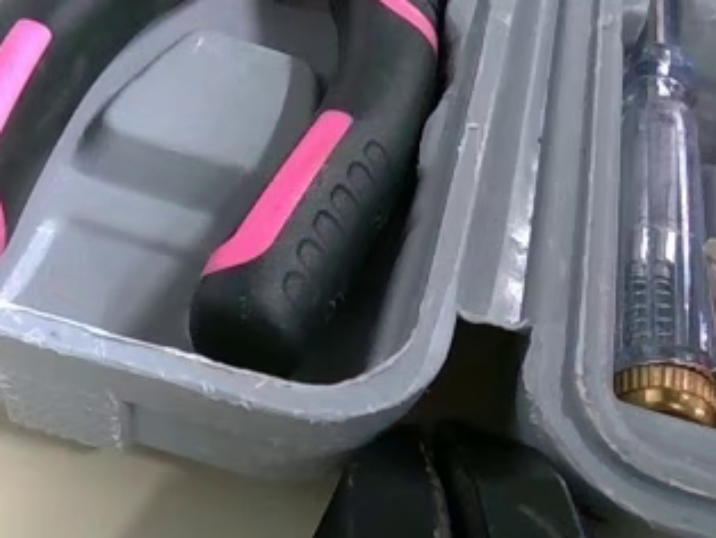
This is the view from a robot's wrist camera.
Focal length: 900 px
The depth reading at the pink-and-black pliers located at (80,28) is 4.3 in.
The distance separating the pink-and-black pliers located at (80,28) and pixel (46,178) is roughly 0.7 in.
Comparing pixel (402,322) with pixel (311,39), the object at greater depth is pixel (311,39).
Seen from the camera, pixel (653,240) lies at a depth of 4.4 in.
